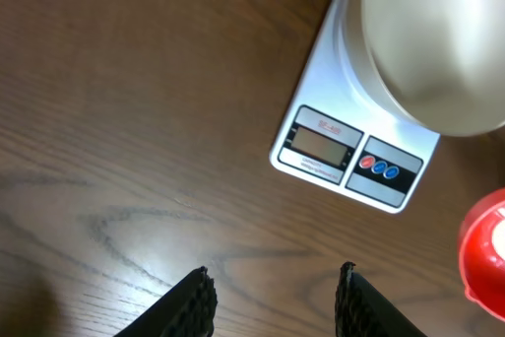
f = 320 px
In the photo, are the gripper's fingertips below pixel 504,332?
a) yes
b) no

b

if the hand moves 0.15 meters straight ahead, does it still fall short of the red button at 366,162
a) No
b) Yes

b

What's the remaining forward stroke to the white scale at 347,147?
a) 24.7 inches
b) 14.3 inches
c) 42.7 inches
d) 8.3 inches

d

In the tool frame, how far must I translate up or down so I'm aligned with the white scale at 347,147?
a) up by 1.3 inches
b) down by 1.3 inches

b

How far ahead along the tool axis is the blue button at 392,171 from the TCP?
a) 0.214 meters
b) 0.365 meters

a

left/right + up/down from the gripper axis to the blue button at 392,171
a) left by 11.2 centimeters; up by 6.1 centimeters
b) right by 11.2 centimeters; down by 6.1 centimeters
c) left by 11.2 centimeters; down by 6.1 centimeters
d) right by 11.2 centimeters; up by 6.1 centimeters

b

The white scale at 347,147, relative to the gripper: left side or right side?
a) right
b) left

a

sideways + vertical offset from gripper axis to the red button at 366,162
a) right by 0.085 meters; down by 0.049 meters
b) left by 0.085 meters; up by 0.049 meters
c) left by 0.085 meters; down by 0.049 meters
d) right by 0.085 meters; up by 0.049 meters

a

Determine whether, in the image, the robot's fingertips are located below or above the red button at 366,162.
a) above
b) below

b

